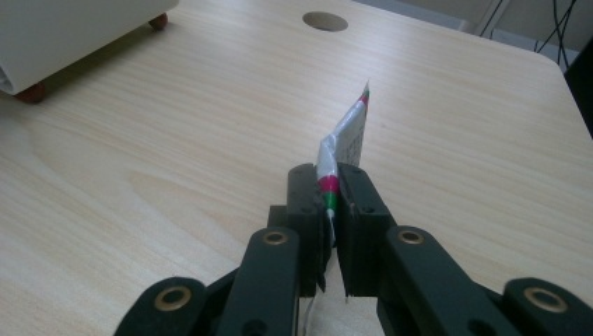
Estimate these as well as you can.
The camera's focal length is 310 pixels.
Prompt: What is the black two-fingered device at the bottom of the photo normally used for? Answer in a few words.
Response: Gripping and holding objects

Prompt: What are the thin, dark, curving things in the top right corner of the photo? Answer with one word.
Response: Cables

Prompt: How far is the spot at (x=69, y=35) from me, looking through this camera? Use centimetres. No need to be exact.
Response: 18

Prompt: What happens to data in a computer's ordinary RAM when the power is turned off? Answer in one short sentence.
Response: The data in RAM is lost when the power is turned off.

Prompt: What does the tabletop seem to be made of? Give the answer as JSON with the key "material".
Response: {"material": "wood or wood laminate"}

